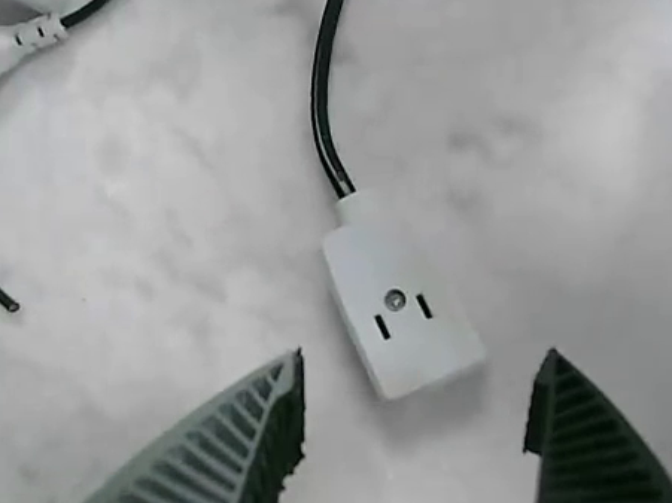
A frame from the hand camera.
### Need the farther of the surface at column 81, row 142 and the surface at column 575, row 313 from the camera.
surface at column 81, row 142

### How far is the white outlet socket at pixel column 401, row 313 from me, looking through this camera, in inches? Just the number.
7.2

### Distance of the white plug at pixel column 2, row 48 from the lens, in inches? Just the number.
8.3

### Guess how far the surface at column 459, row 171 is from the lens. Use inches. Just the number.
7.5

